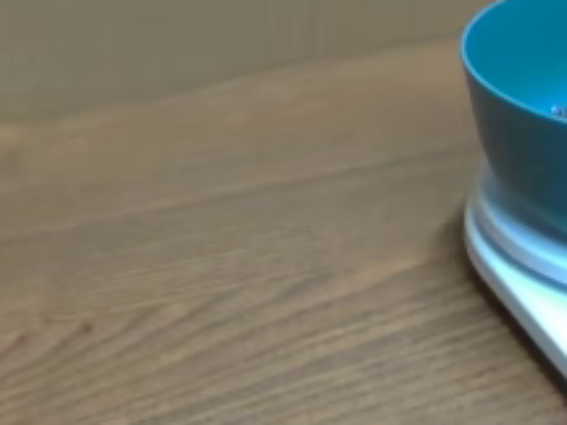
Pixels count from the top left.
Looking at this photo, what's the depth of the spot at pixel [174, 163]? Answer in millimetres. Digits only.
519
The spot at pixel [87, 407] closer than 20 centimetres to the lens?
No.
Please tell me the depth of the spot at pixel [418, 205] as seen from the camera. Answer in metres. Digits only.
0.454
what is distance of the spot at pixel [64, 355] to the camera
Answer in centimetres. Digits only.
37.4
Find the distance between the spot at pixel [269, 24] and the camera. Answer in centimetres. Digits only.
61.1
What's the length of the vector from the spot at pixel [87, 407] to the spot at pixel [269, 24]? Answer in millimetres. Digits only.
350
